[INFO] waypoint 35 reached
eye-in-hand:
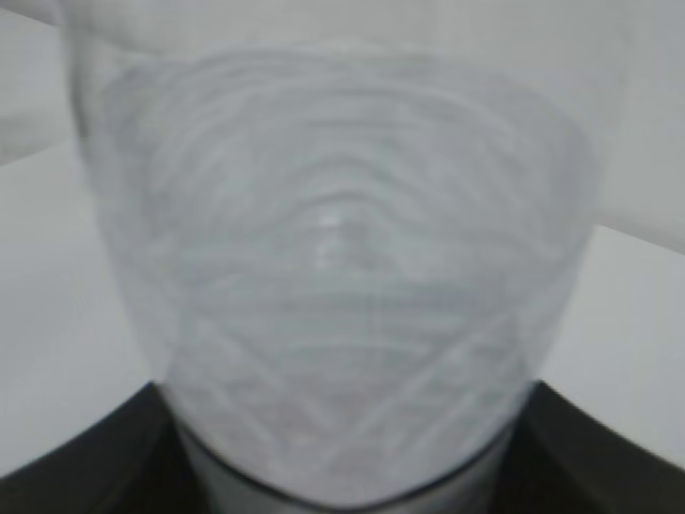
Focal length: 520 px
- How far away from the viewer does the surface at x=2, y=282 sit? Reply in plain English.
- About 323 mm from the camera.
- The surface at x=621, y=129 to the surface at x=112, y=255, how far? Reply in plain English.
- roughly 362 mm
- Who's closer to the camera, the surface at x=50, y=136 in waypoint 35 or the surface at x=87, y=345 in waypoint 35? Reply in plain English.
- I'd say the surface at x=87, y=345 in waypoint 35.
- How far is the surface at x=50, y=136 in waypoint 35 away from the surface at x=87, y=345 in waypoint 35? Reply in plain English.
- They're about 277 mm apart.
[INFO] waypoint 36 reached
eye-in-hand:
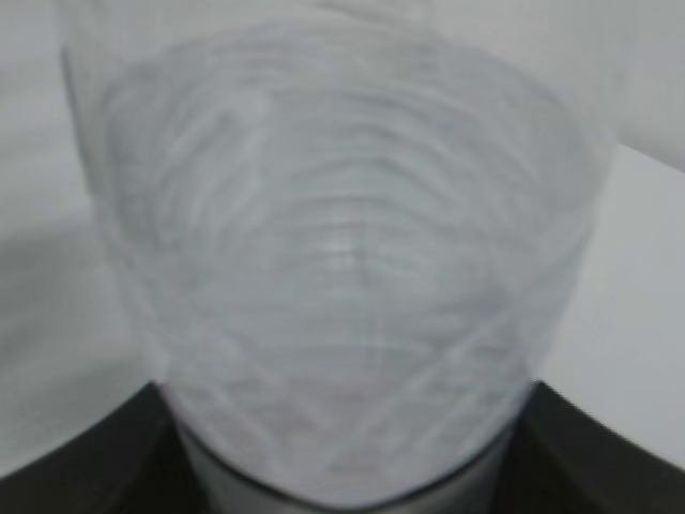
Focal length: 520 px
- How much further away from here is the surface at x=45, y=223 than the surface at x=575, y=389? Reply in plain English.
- Close to 68 mm.
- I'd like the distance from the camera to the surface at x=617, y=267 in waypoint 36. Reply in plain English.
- Estimated at 339 mm.
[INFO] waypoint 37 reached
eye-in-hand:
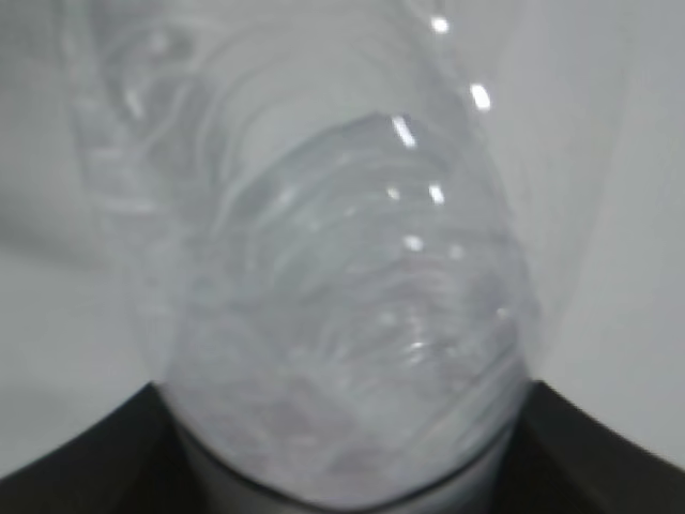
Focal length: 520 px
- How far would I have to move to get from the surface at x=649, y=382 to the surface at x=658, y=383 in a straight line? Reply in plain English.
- My estimate is 8 mm.
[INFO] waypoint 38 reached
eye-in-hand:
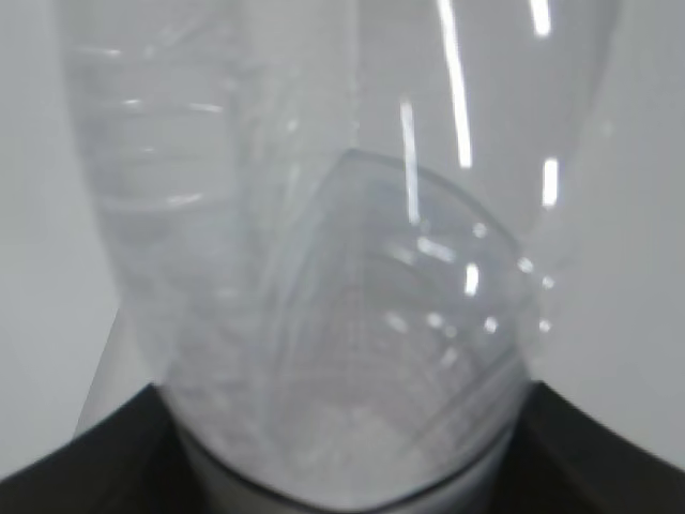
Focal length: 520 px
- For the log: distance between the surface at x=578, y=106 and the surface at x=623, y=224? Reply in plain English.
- Roughly 100 mm.
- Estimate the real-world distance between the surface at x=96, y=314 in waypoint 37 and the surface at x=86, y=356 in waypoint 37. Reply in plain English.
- Approximately 19 mm.
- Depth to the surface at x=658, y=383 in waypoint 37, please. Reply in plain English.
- It's roughly 368 mm from the lens.
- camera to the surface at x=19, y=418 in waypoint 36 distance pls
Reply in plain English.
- 233 mm.
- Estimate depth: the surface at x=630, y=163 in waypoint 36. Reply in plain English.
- Approximately 442 mm.
